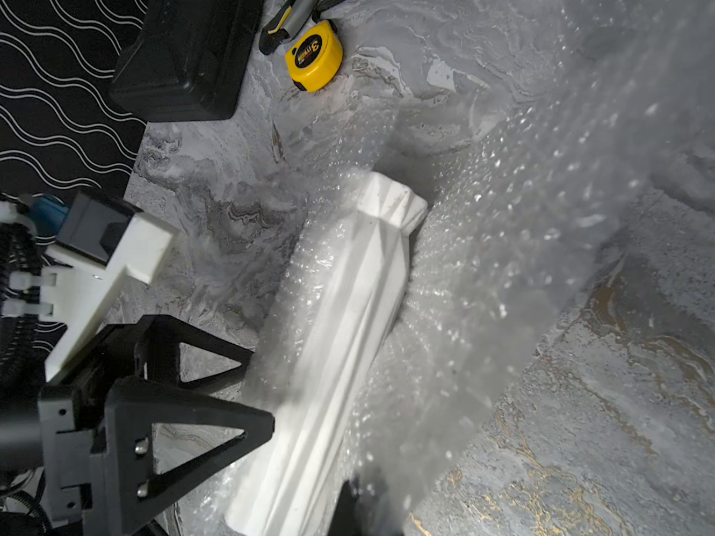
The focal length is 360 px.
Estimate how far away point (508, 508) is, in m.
0.237
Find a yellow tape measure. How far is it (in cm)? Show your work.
Position in the image: (315, 55)
Endpoints: (294, 81), (337, 37)
Apparent size = sqrt((337 - 294)^2 + (81 - 37)^2) = 62 px
Real size ≈ 5.8 cm
Depth = focal length * real size / apparent size = 360 * 5.8 / 62 = 33.7 cm
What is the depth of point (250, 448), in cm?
20.4
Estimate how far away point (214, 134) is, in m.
0.463
